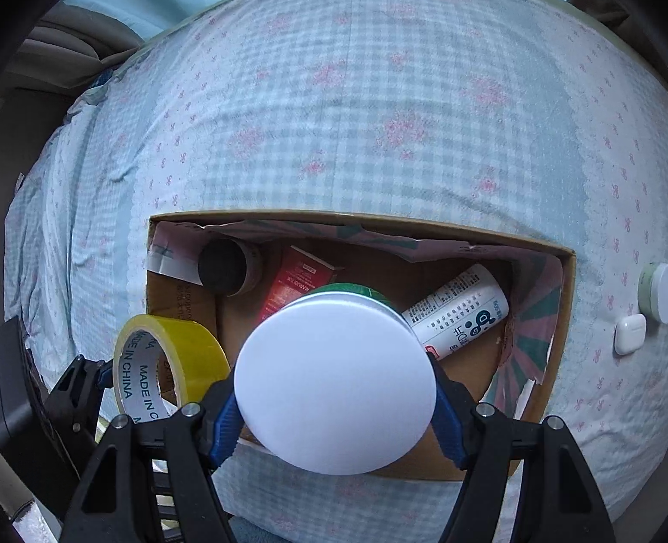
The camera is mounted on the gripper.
The point at (x=316, y=155) appears at a camera distance of 24 centimetres.
The point at (x=272, y=371) lies at a distance from the tape roll seen at (x=193, y=352) of about 8 centimetres.
By my estimate, the dark round container seen at (x=226, y=272) is 22 centimetres from the camera.
Between the point at (x=260, y=498) and the red carton seen at (x=292, y=283), the distance is 36 centimetres.
The distance between the lens and the tape roll seen at (x=193, y=352) is 13 centimetres.
The camera's distance to the white tube seen at (x=460, y=317) is greater than its distance to the point at (x=272, y=371) by 10 centimetres.
Relative to the camera, the blue checked sheet seen at (x=378, y=123) sits at a depth of 22 centimetres.
A string stretched from the blue checked sheet seen at (x=378, y=123) to the point at (x=351, y=339) would measure 23 centimetres.
